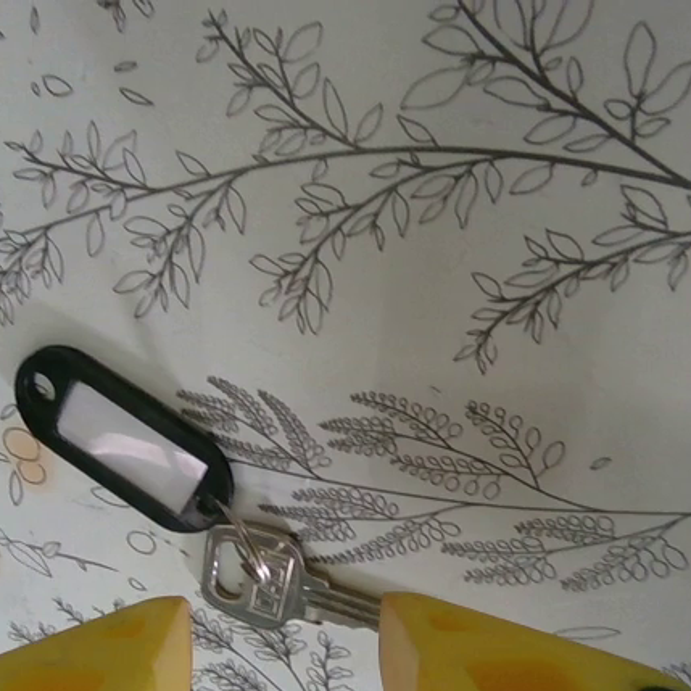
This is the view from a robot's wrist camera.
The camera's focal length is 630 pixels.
**Question:** In the camera image, is it false that the silver key near [297, 595] isn't on the black-framed tag near [78, 406]'s left?
[1] no
[2] yes
**Answer:** 1

**Question:** Which side edge of the image is the black-framed tag near [78, 406] not close to, left or right?
[1] left
[2] right
**Answer:** 2

